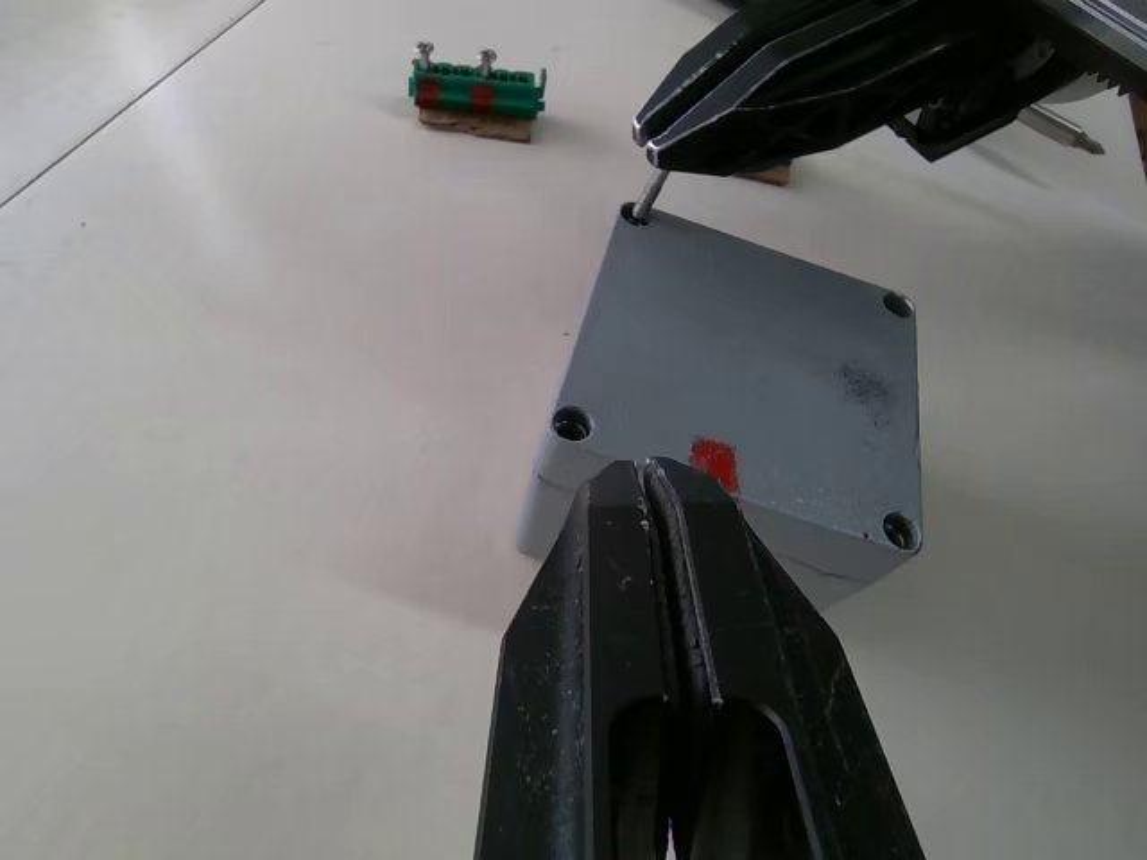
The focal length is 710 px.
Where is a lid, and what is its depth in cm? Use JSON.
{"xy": [746, 386], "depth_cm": 14.8}
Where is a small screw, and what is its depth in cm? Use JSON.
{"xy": [646, 192], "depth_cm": 16.1}
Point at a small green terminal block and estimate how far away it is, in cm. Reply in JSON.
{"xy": [474, 90], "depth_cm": 25.4}
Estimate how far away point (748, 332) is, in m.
0.156
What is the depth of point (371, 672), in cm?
15.6
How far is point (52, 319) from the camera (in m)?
0.188
